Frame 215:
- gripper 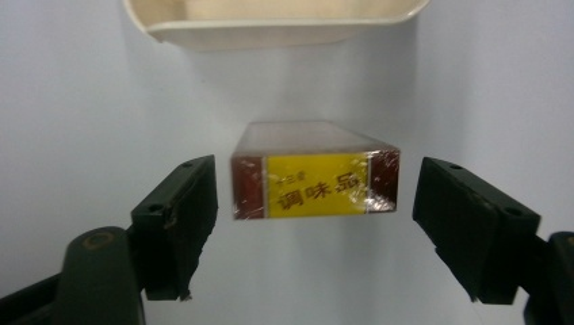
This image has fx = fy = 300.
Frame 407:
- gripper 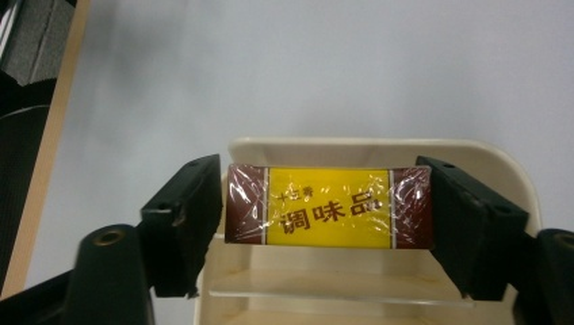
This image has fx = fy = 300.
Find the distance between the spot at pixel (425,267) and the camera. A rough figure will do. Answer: About 192 mm.
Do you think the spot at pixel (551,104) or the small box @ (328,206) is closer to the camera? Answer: The small box @ (328,206).
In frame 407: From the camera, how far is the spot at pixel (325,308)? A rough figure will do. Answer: About 193 mm.
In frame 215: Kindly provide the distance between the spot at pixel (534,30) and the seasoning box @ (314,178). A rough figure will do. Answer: About 236 mm.
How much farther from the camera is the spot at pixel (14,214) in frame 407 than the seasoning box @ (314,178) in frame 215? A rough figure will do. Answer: 150 mm.
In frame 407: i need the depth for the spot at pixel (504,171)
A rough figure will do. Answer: About 118 mm.
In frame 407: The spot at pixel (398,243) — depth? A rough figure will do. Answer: About 82 mm.
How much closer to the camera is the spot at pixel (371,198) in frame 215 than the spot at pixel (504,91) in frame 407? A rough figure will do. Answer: 118 mm.
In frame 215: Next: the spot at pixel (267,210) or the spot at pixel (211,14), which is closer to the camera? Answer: The spot at pixel (267,210).
